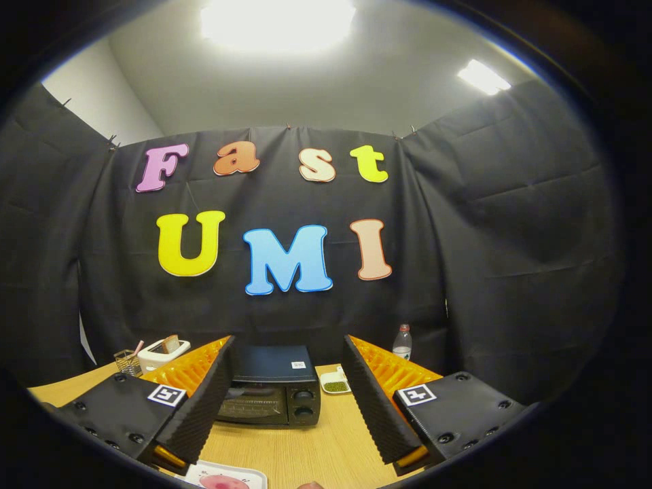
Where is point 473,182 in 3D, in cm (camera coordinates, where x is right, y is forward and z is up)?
(63.9, 76.5, 30.5)

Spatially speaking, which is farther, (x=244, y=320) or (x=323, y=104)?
(x=323, y=104)

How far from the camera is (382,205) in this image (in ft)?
3.587

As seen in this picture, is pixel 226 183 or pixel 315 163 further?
pixel 315 163

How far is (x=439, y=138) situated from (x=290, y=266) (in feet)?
3.542

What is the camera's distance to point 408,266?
3.271 feet

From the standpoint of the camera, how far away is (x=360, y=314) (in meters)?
0.903

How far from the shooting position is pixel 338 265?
0.943 metres

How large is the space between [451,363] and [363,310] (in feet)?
1.594

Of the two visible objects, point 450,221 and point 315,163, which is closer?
point 450,221

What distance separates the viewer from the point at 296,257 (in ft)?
2.964

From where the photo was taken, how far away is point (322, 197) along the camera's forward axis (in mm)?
1032

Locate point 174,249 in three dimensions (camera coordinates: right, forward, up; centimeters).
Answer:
(-62.7, 77.7, -1.9)

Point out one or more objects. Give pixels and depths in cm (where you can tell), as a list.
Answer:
- wooden table (322, 448)
- white toaster (159, 358): 38.4 cm
- small white dish (335, 384): 55.4 cm
- black toaster oven (272, 390): 32.1 cm
- water bottle (402, 342)
- small wire basket (126, 361)

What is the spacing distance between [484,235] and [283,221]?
2.754 ft

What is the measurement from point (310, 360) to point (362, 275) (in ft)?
1.851

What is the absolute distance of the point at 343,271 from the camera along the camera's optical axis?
0.940 meters

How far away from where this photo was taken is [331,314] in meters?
0.874
